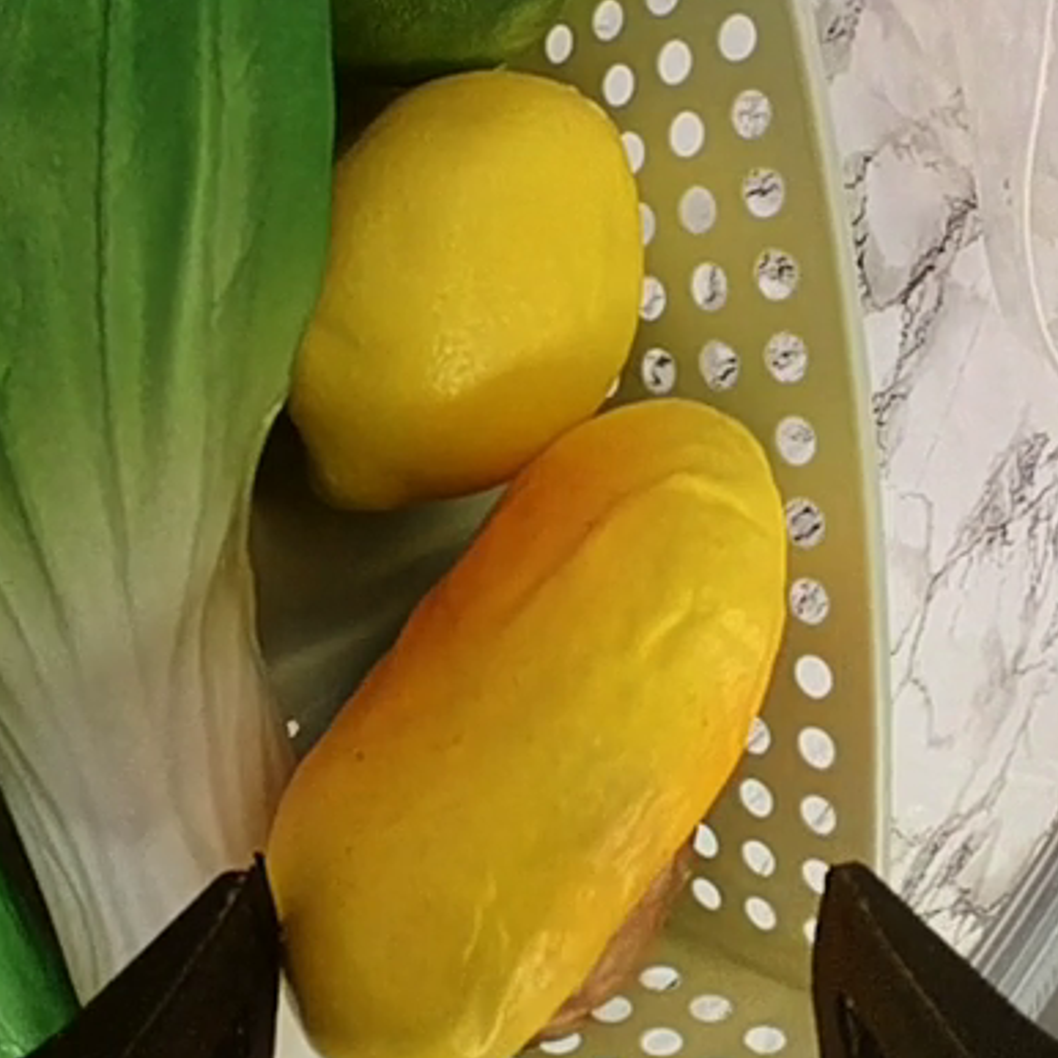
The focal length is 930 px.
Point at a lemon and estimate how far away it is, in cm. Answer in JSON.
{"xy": [464, 283], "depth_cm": 13.6}
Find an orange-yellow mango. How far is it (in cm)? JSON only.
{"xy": [546, 749], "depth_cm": 10.3}
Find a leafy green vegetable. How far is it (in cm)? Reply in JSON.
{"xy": [26, 256], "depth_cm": 8.9}
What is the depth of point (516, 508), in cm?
13.1
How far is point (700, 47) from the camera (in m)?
0.161
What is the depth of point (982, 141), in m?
0.364
